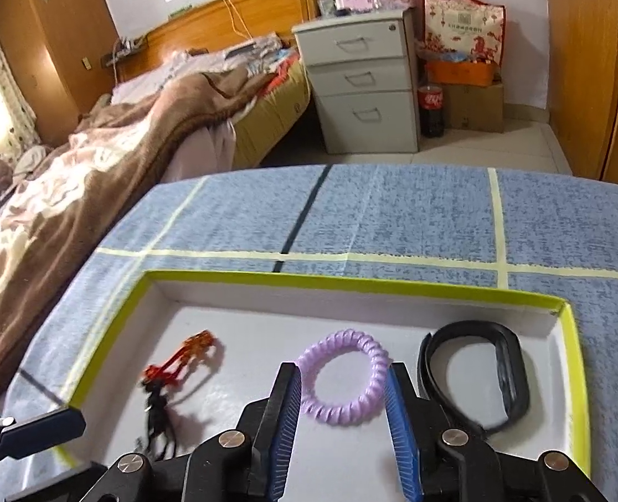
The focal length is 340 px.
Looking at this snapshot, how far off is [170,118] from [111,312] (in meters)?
0.626

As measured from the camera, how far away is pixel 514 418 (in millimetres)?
116

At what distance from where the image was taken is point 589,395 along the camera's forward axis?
4.72 inches

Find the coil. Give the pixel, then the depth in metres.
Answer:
(342, 379), 0.171 metres

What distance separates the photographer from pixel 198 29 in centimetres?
152.9

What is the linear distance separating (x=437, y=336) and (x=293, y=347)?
0.271 ft

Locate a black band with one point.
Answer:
(508, 360)

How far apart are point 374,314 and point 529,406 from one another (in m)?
0.097

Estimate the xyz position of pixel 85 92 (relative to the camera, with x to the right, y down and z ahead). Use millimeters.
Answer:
(-1462, -1065, 1683)

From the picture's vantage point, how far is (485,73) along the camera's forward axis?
1.137 m

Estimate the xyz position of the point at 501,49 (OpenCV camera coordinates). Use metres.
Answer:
(0.768, -0.879, 1.079)

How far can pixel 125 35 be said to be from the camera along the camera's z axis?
68.52 inches

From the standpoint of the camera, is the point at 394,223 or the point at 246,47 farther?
the point at 246,47

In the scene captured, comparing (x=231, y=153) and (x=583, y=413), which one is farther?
(x=231, y=153)

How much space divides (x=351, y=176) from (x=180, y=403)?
23.5cm

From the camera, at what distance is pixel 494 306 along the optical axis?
153mm

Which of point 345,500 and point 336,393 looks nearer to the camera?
point 345,500

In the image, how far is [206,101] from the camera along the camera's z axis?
898mm

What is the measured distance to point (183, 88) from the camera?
2.865ft
